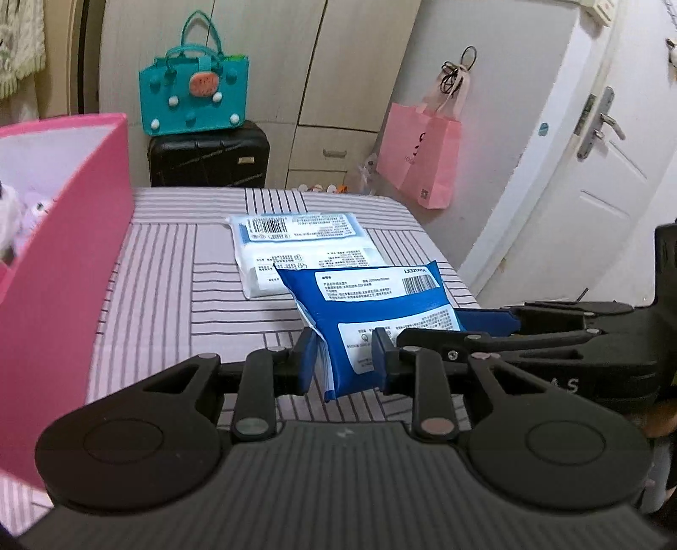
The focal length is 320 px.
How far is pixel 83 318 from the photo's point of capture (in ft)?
0.519

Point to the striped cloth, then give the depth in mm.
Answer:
(169,275), 246 mm

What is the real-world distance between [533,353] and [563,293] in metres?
1.394

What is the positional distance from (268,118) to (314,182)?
1.159 feet

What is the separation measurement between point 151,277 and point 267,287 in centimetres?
10.5

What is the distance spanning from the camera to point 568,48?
445 mm

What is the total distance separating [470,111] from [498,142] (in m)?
0.150

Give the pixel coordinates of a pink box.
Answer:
(64,262)

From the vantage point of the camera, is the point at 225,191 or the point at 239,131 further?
the point at 239,131

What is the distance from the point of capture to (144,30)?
24.00 inches

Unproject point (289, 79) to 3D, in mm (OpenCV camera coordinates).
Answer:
(-176, -617, 936)

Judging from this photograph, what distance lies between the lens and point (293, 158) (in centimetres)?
116.5

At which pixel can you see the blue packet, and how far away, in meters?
(372, 296), 0.191 meters

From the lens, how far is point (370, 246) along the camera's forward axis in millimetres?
317

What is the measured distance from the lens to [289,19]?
0.782 meters

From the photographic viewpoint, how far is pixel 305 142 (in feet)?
3.729

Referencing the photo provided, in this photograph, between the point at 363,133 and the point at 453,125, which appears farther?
the point at 363,133

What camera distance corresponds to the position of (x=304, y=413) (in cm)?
19.0

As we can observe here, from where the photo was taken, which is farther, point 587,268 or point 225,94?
point 587,268

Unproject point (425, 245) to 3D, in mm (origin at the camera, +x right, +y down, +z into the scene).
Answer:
(106, -21, 389)
